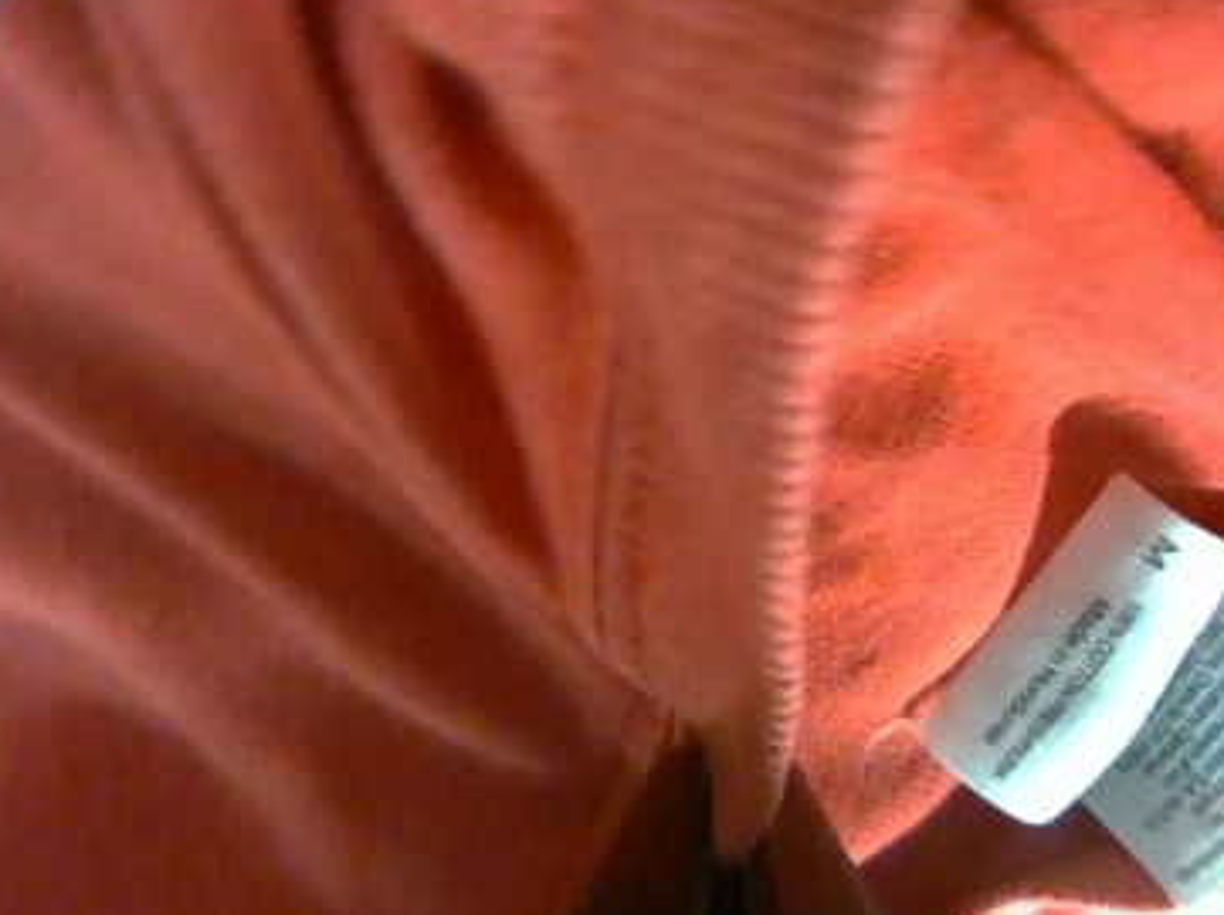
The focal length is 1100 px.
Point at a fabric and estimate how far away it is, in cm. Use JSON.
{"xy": [500, 266], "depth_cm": 8.2}
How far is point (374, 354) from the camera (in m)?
0.084
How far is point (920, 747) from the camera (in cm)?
11.2
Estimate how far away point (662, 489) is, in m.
0.086
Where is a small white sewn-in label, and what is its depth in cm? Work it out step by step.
Position in the image: (1056, 689)
Endpoints: (977, 792), (1186, 521)
Size in the image = √((1186 - 977)² + (792 - 521)²) = 342 px
Physical size ≈ 3.3 cm
Distance from the camera = focal length · physical size / size in the image = 1100 · 3.3 / 342 = 10.6 cm
